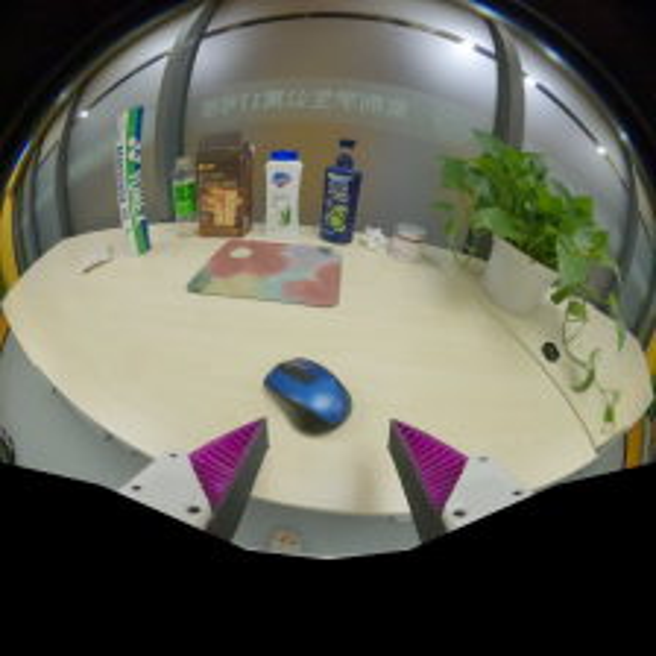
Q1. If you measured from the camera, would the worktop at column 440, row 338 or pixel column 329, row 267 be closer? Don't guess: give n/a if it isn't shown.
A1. The worktop at column 440, row 338, I think.

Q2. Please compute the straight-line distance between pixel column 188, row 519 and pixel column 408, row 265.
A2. 55.0 centimetres

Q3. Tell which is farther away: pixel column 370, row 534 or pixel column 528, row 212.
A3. It's pixel column 370, row 534.

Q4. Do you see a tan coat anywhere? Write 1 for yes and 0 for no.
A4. 0

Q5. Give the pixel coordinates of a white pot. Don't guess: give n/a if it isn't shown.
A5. column 525, row 273

